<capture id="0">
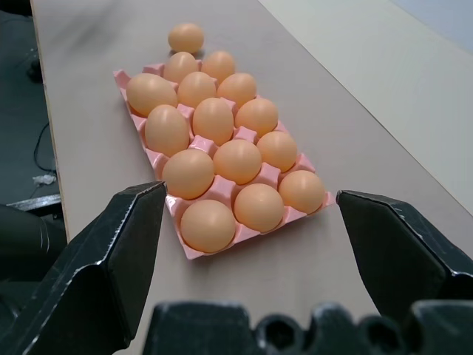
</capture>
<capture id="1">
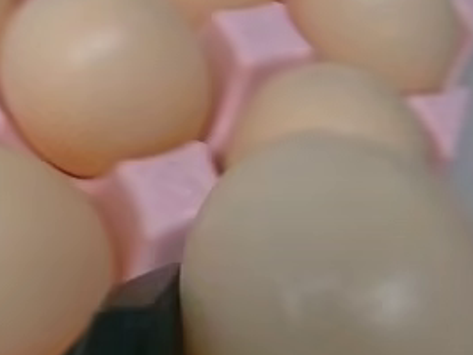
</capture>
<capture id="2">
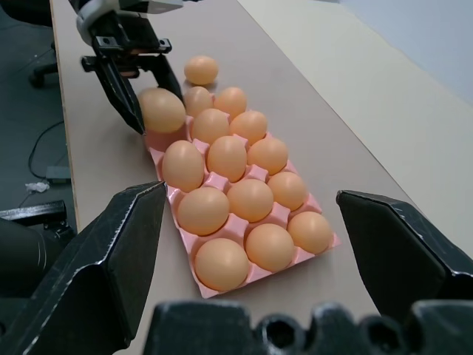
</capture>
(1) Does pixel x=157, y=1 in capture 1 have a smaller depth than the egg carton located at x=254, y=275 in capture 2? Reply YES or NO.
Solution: YES
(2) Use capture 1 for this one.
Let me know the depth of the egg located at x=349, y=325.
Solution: 0.075 m
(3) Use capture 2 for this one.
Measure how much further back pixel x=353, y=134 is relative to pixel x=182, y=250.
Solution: 0.185 m
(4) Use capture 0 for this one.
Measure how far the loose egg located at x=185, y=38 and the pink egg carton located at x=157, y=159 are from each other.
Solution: 0.220 m
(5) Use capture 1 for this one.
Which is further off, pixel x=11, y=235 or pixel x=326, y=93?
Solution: Pixel x=326, y=93
